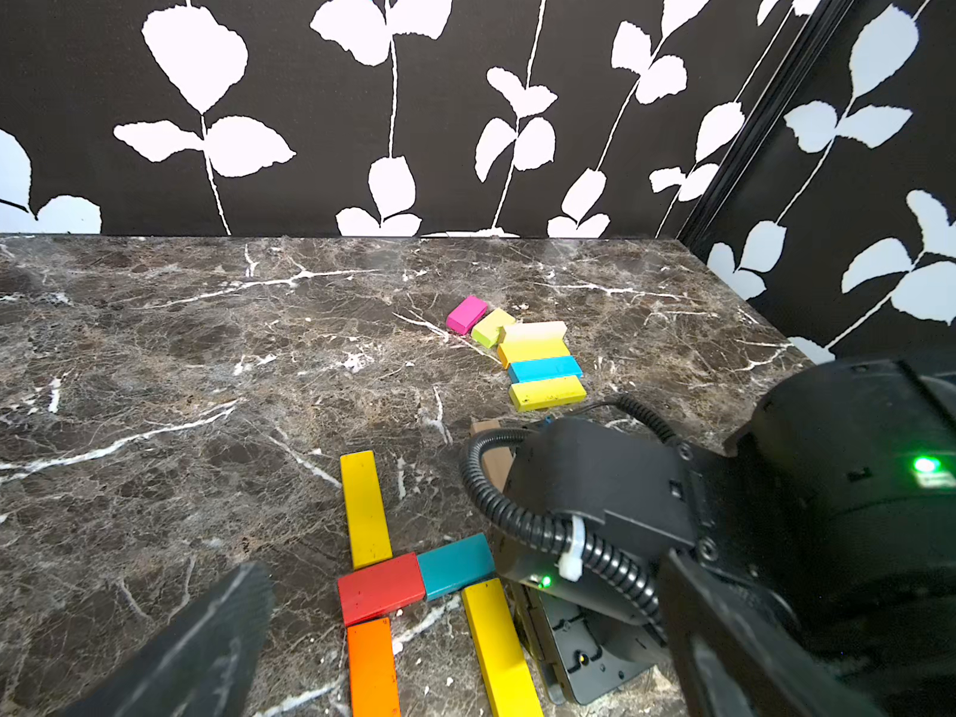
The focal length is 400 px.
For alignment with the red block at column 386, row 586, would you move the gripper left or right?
left

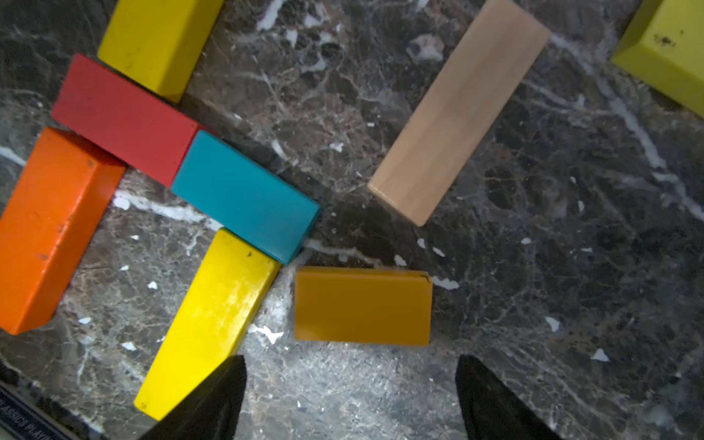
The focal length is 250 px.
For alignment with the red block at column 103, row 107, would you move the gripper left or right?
left

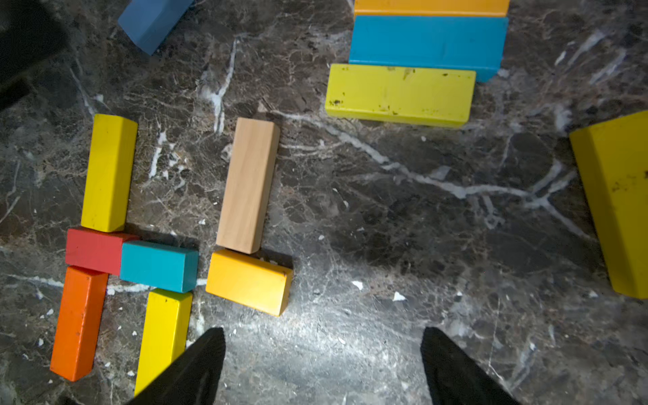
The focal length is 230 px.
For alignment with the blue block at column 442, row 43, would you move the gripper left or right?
right

